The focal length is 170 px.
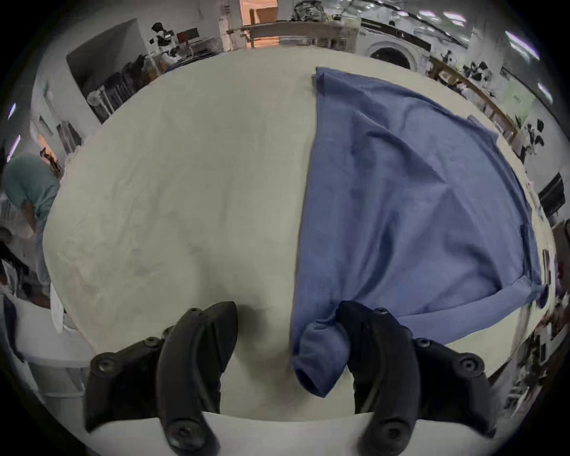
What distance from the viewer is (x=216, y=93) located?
8.52 inches

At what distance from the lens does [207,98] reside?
21.1cm

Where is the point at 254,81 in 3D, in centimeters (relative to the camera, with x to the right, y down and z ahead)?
(-5.6, -26.7, 22.8)

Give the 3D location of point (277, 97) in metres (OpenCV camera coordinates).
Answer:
(-0.011, -0.191, 0.199)

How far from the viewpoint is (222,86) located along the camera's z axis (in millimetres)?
226

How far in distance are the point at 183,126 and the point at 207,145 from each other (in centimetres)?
6.8

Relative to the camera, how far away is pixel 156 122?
0.664ft

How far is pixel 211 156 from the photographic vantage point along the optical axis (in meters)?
0.194

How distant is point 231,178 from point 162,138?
0.153m

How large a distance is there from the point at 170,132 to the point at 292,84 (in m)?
0.213

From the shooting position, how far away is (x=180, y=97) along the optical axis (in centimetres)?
22.8

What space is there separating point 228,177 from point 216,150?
0.149 ft

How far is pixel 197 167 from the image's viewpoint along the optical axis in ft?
0.633

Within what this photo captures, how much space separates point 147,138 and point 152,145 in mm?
27

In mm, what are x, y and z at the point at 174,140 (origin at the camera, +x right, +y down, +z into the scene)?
(-166, -132, 196)

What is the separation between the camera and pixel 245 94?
0.206 m

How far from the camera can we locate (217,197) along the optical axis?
0.190 meters
